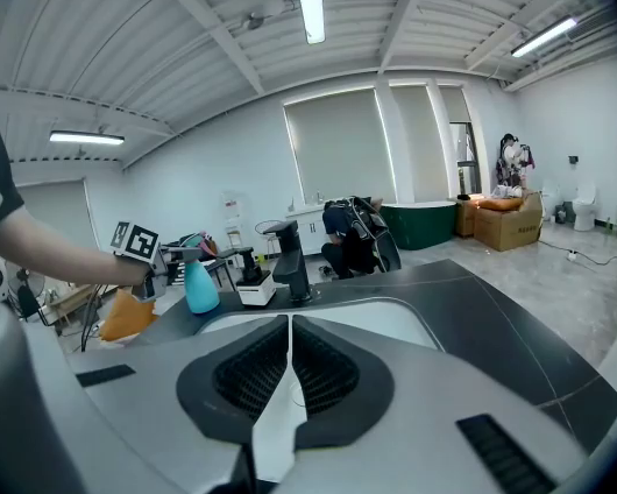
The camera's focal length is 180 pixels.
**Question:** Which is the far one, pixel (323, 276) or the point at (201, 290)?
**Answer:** pixel (323, 276)

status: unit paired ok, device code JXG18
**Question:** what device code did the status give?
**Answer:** JXG18

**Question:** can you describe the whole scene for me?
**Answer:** a gripper with black ridged fingers is held over a dark counter with a white sink set into it. an arm on the left holds a device with a black and white marker cube near something light blue. behind that, there's a person bending down, a green tub, cardboard boxes and a toilet in a white-walled room with covered windows.

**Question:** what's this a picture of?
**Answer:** it's a wide-angle view from a gripper over a dark countertop with a sink, in a bright room with people and bathroom fixtures around.

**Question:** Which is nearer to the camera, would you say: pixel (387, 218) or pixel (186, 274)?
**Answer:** pixel (186, 274)

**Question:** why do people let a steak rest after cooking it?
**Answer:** resting helps the meat hold on to its juices when you cut it.

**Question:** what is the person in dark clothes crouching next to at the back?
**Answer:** a dark green bathtub

